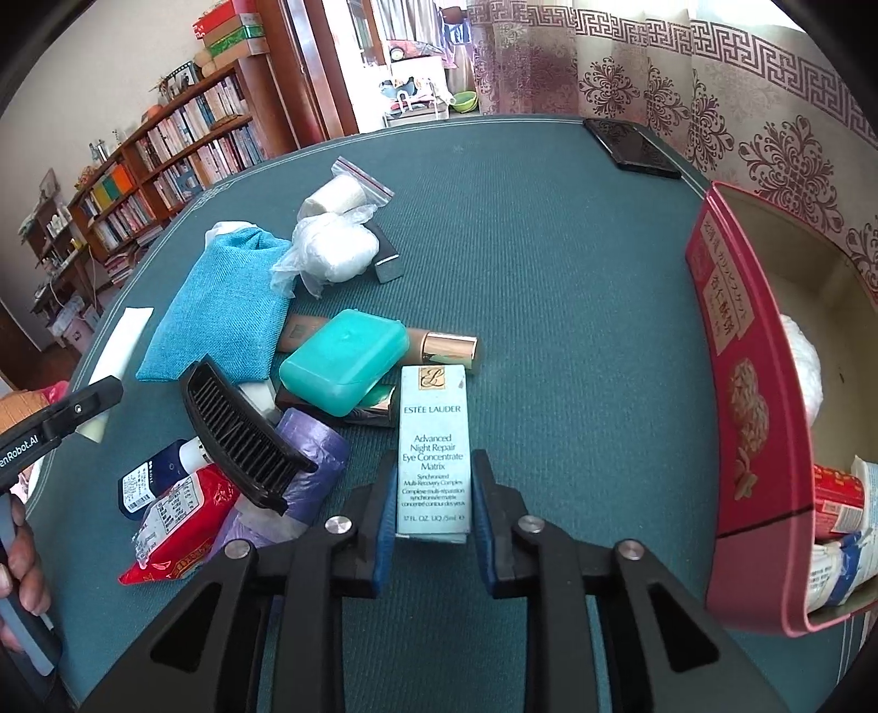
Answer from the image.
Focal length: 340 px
### If a line-scan sensor read this frame column by column starting from the left edge, which would it capture first, the dark phone or the black comb?
the black comb

### If the image is revealed gradually from the bottom up, which of the tan cosmetic tube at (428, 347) or the dark phone appears last?
the dark phone

### Dragging the mouse pointer from the black comb to the dark phone in this image, which way would it move, right or left?
right

### Where would you grab the blue cloth pouch, its right or left side, to pull it in toward the middle of the image?
right

### If the camera pans steadily, which direction, right or left, makes the blue cloth pouch drop out of view soonest?
right

